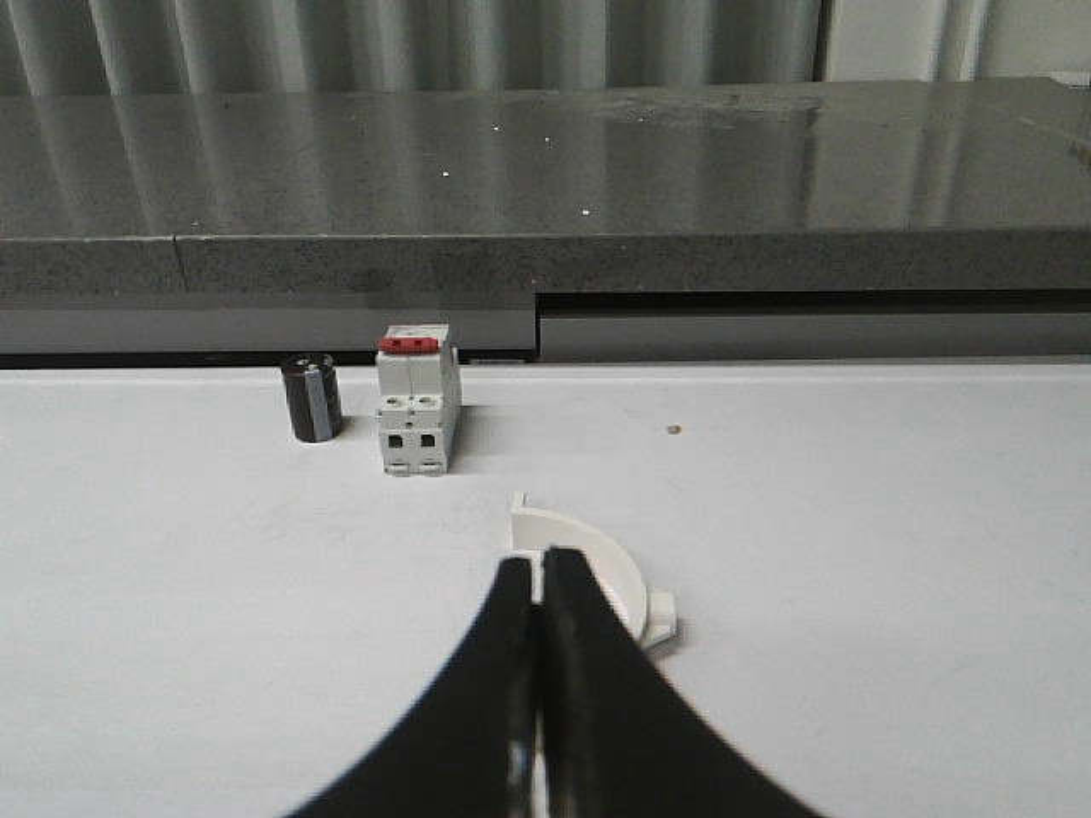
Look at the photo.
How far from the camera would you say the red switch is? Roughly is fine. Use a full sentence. The red switch is at a depth of 449 mm.
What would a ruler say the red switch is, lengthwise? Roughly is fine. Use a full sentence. Judging from the image, the red switch is about 83 mm long.
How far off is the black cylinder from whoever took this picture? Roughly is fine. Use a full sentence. The black cylinder lies at roughly 483 mm from the camera.
